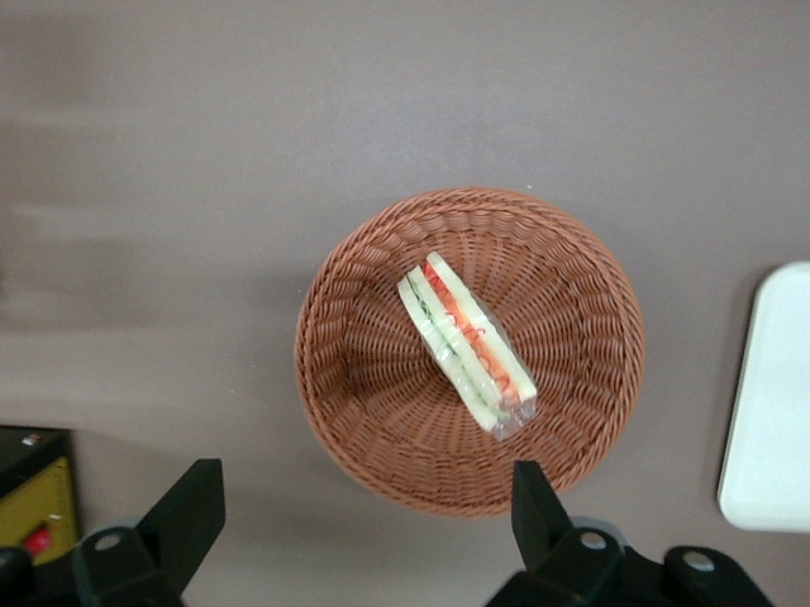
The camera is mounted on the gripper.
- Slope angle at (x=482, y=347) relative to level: 39 degrees
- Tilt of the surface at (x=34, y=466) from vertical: 2 degrees
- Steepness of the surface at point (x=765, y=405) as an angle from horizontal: 0 degrees
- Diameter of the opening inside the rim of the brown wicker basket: 0.27 m
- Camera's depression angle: 78 degrees
